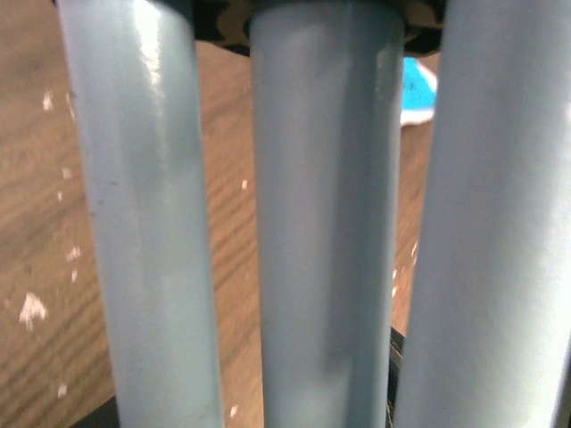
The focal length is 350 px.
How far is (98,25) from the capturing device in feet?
0.146

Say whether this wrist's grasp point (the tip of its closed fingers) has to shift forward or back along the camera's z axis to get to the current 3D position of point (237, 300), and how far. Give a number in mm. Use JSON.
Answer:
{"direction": "forward", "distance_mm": 158}

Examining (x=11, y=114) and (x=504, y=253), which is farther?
(x=11, y=114)

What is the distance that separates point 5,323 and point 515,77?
28.5 centimetres

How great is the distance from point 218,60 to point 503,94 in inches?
15.92

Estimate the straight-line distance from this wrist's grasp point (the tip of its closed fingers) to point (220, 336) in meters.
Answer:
0.159

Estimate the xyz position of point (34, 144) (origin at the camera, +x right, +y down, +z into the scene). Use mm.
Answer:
(-214, -61, 291)

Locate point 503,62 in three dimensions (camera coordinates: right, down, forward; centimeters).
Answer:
(2.3, -1.6, 3.7)

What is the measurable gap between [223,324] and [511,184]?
23.1cm

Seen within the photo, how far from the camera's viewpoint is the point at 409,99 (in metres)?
0.413

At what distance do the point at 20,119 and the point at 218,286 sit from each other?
0.764 ft

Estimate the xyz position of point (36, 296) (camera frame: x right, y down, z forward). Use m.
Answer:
(-0.168, 0.053, 0.230)

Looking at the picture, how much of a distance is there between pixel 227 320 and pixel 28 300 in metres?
0.131

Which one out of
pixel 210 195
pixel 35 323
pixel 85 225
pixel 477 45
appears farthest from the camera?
pixel 210 195

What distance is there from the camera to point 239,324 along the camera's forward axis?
24.5 centimetres

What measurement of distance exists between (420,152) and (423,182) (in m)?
0.040

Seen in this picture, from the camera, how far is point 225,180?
30.6 cm

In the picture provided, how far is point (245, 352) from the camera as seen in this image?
236mm

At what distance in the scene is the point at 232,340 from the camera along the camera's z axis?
0.238 meters

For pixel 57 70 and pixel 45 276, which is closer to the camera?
pixel 45 276

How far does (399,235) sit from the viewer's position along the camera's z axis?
30.9 cm

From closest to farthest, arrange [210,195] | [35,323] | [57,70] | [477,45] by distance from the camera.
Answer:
[477,45] < [35,323] < [210,195] < [57,70]

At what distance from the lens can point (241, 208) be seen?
295 mm

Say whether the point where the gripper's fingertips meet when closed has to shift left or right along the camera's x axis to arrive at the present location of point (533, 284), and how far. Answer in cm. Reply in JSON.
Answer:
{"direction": "right", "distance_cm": 2.7}

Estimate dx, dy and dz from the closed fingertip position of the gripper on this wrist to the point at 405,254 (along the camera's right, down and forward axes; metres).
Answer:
(0.100, -0.002, 0.206)

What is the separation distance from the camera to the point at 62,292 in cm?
23.4

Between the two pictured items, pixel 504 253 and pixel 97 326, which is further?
pixel 97 326
